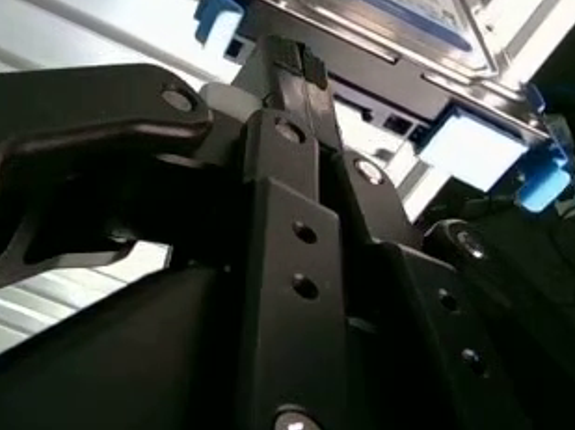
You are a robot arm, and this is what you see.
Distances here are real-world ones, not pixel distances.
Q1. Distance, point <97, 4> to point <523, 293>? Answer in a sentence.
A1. I'd say 29.7 cm.

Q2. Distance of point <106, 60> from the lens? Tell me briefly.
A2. Roughly 37.7 cm.

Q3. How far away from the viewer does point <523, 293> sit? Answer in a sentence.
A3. The depth is 11.8 cm.

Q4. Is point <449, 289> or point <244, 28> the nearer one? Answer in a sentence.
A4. I'd say point <449, 289>.

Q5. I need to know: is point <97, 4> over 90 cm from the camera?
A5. No.

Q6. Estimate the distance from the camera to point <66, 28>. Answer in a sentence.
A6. Its depth is about 36.5 cm.

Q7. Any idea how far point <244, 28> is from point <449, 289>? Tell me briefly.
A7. About 12.0 cm apart.

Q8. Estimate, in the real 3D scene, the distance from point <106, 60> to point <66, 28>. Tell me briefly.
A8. 2.6 cm or so.

